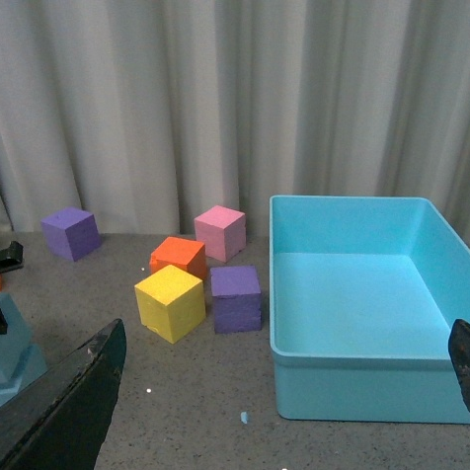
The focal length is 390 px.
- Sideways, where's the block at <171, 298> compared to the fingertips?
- Left by 9.6 cm
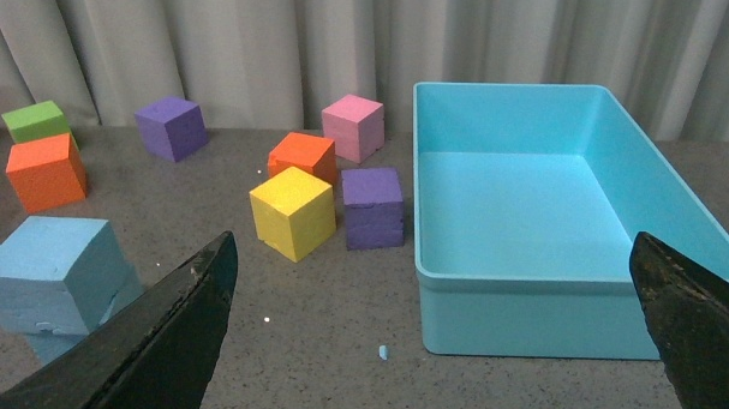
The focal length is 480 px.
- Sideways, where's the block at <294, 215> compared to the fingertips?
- Left by 9.3 cm
